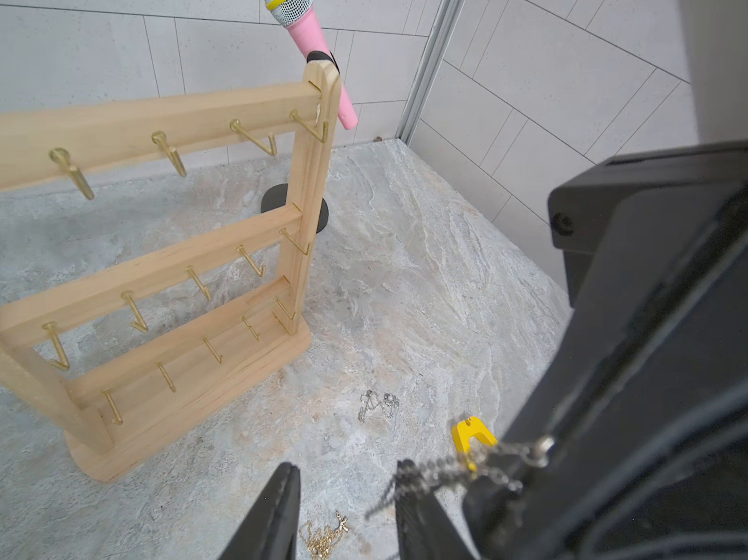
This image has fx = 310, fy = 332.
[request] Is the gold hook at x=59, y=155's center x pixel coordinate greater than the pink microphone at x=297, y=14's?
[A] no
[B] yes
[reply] [A]
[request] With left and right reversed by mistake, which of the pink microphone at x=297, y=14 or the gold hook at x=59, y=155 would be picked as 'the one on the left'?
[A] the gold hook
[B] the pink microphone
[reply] [B]
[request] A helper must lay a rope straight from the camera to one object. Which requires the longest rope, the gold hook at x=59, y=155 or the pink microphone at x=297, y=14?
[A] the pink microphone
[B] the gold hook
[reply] [A]
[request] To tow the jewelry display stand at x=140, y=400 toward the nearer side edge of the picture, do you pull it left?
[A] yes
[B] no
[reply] [A]
